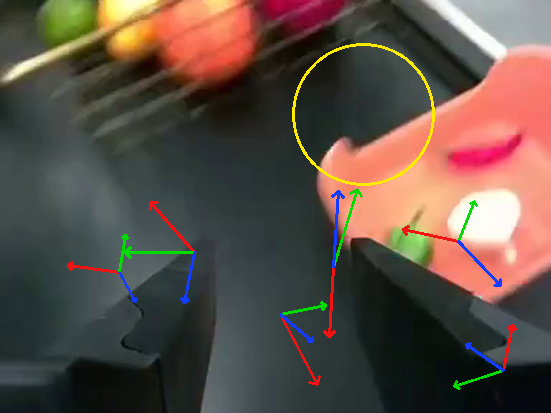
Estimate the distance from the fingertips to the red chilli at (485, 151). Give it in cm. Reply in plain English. 22.5 cm, roughly.
